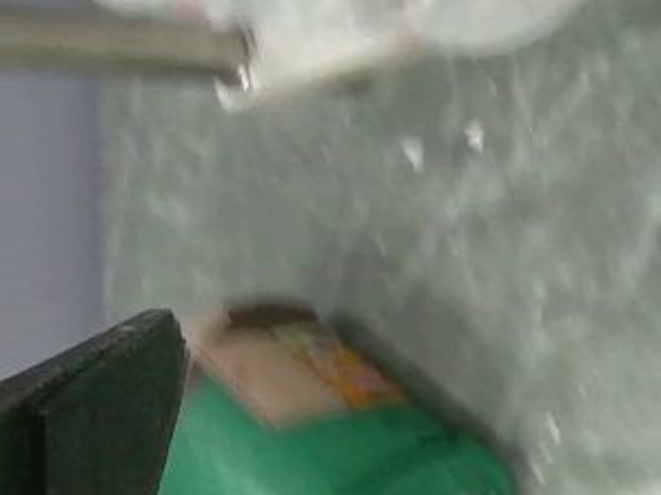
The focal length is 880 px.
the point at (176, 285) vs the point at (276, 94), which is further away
the point at (176, 285)
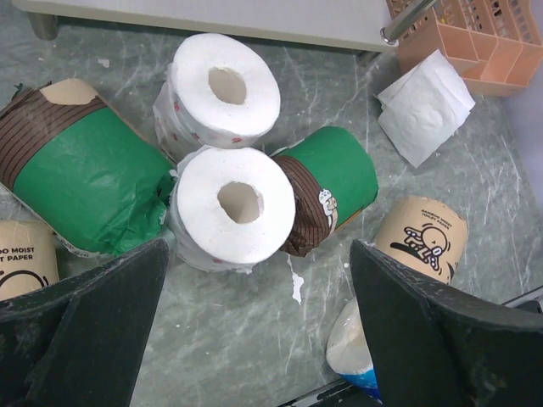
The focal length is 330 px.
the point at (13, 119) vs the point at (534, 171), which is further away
the point at (534, 171)
